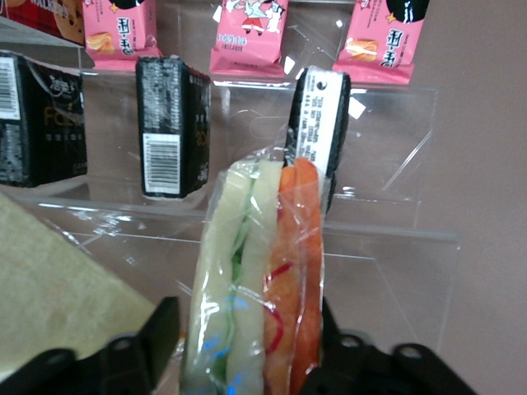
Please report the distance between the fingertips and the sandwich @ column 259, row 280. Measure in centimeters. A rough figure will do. 4
